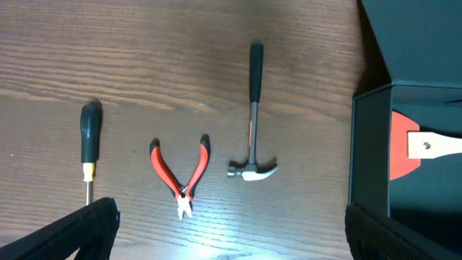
Prompt: How far in front of the tool tip does the small hammer at (252, 130) sit along the approach axis, ignoring sideways offset, in inches?
Response: 8.3 inches

Prompt: Tool tip moves 3.5 inches along its heading. Still short of the container at (372, 144) afterwards?
Response: yes

Prompt: Is the container at (372, 144) leftward or rightward of the gripper?
Response: right

Prompt: Is the pointing axis of your fingers within 1 inch of the small hammer at (252, 130)?
Response: no

Prompt: In the photo, does the green-handled screwdriver at (89, 144) appear to the left of the hand?
Response: yes

Prompt: How far ahead of your fingertips is the green-handled screwdriver at (89, 144), counting only the way the gripper faces, in inches?
Response: 7.6 inches

